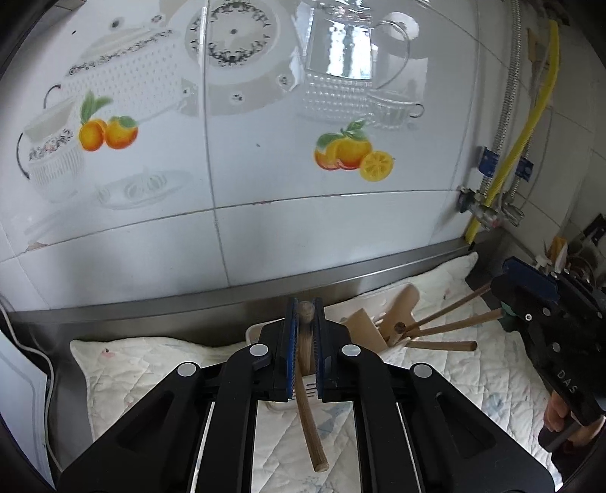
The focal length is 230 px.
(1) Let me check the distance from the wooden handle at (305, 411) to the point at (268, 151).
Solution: About 19.8 cm.
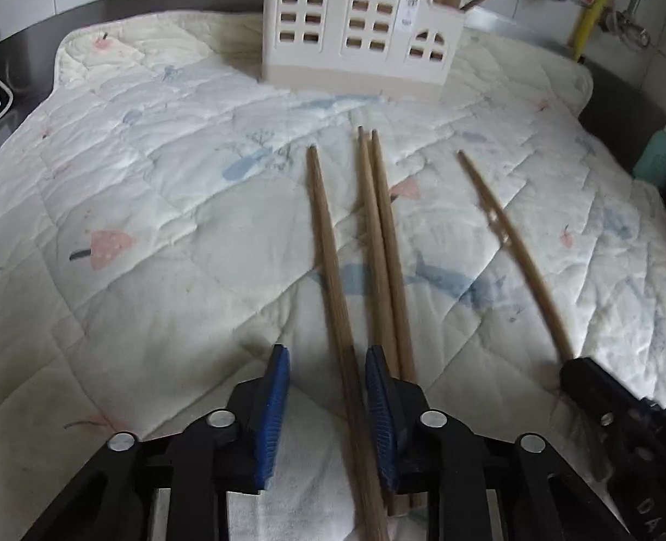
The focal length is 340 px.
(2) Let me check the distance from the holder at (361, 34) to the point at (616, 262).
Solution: About 28.9 cm.
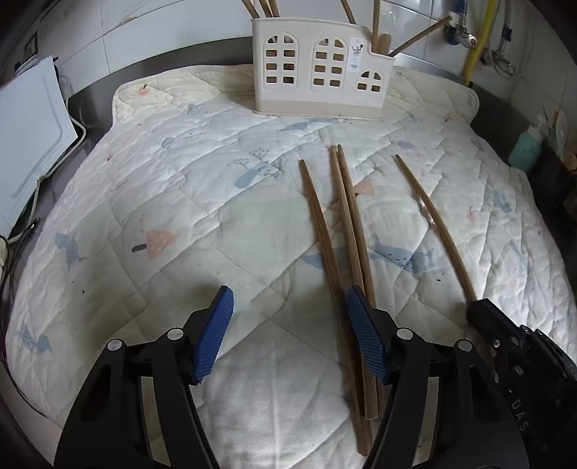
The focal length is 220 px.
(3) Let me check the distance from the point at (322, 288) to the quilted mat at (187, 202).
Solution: About 12.8 cm.
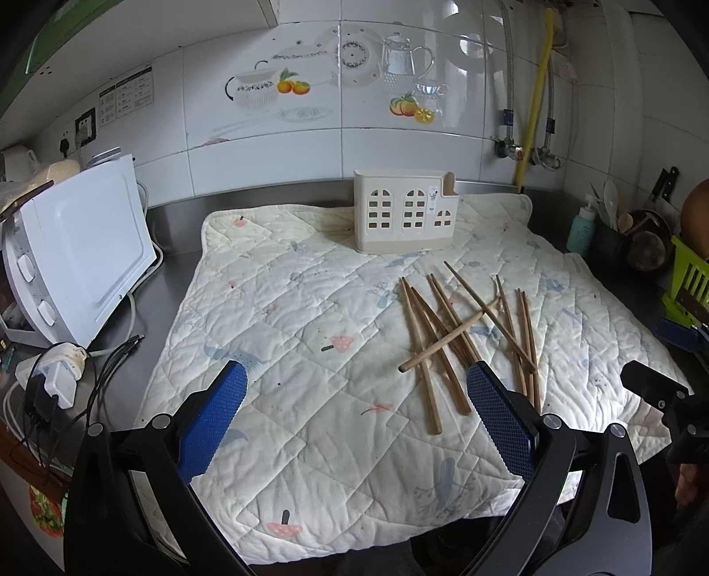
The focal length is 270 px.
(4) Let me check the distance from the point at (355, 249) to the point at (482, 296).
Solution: About 24.2 cm.
